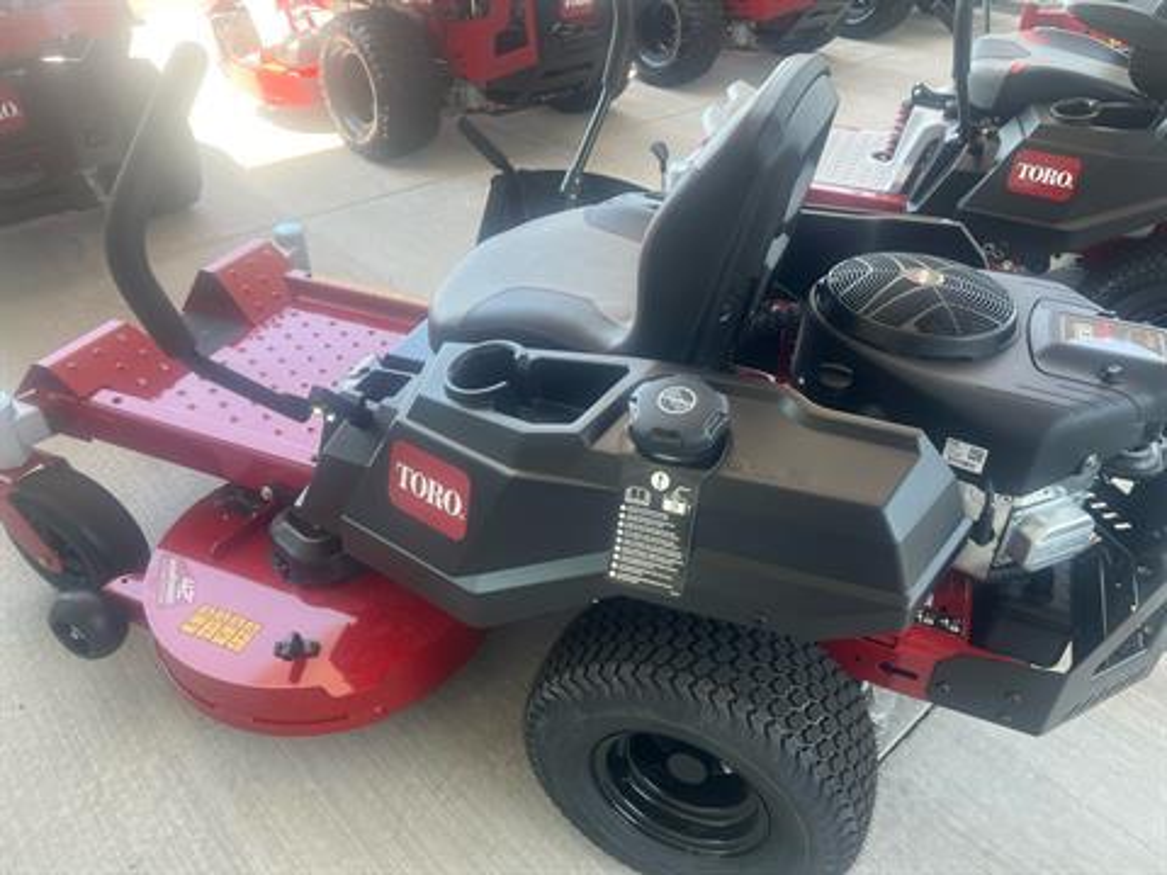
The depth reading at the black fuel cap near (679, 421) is 1.70 metres.
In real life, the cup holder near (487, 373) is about 0.11 metres long.
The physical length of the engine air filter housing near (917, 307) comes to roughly 0.24 metres.
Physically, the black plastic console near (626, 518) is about 0.73 metres in length.
